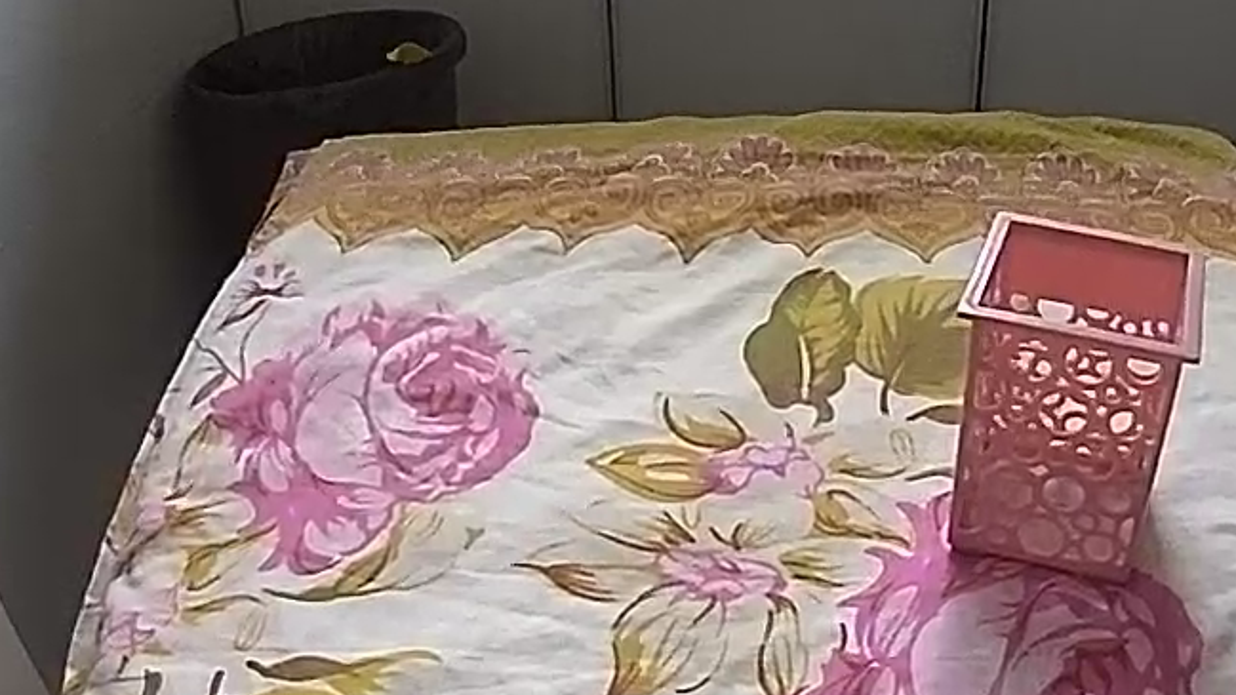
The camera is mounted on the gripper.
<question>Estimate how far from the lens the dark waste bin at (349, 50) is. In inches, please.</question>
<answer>42.6 in.</answer>
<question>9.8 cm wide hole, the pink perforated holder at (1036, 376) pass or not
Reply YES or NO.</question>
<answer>YES.</answer>
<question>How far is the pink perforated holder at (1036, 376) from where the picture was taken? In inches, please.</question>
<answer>14.5 in.</answer>
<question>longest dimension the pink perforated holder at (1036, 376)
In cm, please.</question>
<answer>12.0 cm.</answer>
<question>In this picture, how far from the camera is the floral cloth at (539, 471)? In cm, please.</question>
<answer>44.9 cm.</answer>
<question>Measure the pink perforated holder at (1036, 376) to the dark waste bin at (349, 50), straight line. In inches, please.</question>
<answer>36.8 in.</answer>
